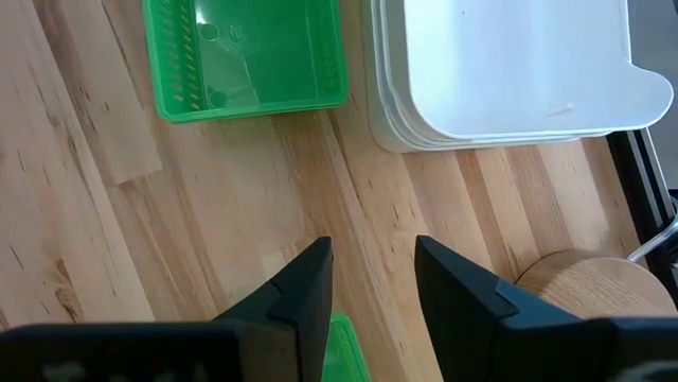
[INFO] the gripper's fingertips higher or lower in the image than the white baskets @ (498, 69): lower
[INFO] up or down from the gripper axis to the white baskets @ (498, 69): up
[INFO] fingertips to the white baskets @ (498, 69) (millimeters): 240
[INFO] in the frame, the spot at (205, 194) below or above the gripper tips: above
